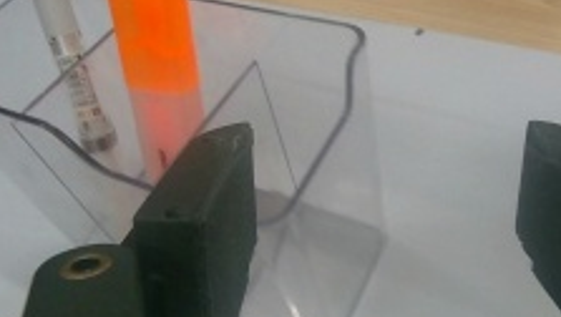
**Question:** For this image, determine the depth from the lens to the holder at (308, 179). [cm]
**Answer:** 14.0 centimeters

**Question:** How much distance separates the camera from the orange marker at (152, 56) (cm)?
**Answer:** 17.7 centimeters

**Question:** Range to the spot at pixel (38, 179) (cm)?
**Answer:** 19.4 centimeters

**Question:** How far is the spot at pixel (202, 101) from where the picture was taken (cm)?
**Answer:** 18.7 centimeters

